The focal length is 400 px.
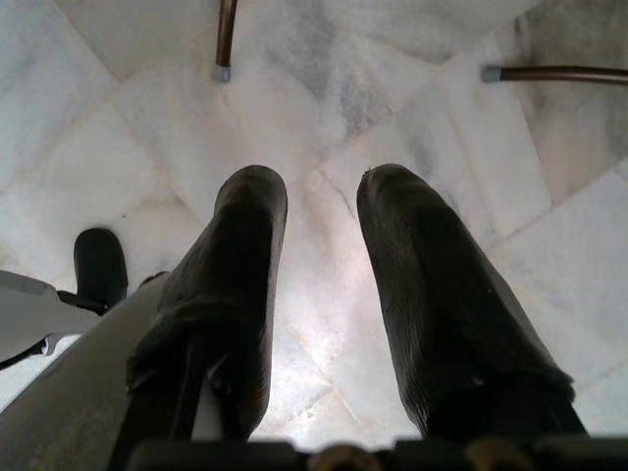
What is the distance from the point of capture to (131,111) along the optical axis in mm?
605

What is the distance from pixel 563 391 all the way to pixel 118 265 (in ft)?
2.036

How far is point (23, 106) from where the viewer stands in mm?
598

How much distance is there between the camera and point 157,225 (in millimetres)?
613

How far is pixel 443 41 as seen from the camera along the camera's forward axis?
0.669 m

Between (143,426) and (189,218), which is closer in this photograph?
(143,426)

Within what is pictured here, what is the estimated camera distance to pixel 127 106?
60.6 centimetres

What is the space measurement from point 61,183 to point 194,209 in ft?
0.667

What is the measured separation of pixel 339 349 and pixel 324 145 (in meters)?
0.339

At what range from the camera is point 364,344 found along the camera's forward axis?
0.661m

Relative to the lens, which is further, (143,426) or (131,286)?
(131,286)

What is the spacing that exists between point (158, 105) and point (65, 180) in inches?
7.16

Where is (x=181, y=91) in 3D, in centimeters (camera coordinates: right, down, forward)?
(-20.5, -22.0, 62.1)

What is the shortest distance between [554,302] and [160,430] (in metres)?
0.794

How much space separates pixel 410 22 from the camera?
2.176 ft

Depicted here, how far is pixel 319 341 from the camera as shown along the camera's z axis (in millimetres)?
653

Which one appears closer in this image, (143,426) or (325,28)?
(143,426)

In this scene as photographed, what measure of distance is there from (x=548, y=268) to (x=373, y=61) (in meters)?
0.476

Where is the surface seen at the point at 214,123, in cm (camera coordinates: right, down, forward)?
(-15.1, -16.8, 61.5)

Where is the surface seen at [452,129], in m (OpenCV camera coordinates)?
(0.247, -0.175, 0.674)

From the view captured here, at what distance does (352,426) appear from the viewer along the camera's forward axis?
665mm
